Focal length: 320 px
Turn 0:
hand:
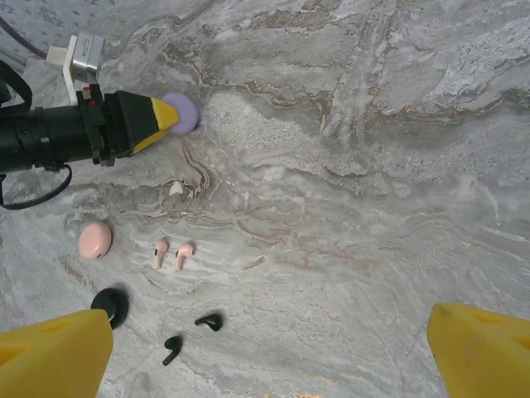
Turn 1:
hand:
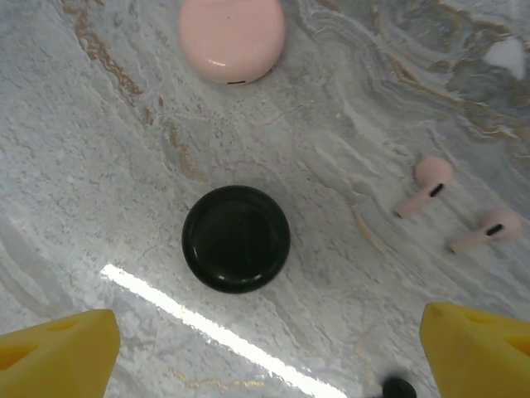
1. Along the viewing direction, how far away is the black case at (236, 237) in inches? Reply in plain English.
Maybe 5.7 inches.
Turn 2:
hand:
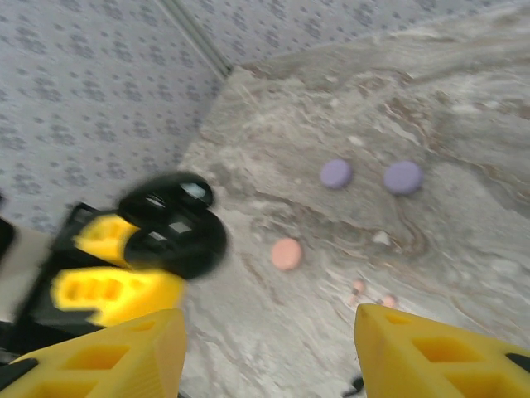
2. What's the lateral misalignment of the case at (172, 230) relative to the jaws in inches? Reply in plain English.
Probably 1.6 inches to the left.
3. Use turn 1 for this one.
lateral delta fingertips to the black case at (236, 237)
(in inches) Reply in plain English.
Roughly 0.6 inches to the left for the black case at (236, 237).
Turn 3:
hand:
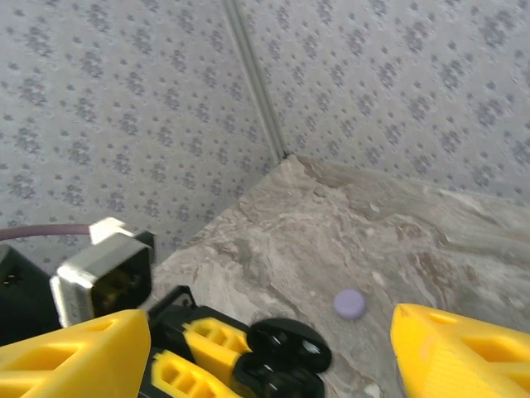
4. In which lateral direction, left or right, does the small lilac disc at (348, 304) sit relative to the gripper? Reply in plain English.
Hmm, right.
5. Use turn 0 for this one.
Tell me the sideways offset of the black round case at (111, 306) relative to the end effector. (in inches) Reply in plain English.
Probably 6.9 inches to the left.
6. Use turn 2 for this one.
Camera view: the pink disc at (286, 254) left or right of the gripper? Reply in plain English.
From what I can see, right.
